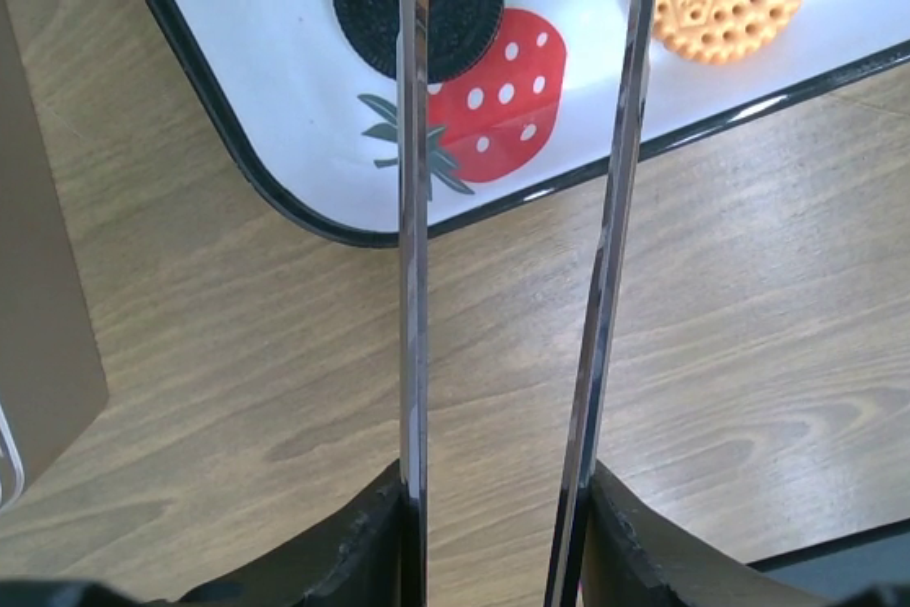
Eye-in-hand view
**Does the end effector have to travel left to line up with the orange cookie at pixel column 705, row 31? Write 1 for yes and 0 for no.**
0

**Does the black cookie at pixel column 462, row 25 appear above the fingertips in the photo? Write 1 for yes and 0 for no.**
1

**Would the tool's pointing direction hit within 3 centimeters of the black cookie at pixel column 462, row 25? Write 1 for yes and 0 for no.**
0

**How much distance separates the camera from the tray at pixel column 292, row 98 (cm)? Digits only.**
18.8

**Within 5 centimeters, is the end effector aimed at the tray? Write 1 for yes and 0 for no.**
0

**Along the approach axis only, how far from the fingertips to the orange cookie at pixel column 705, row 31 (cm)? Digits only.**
10.5

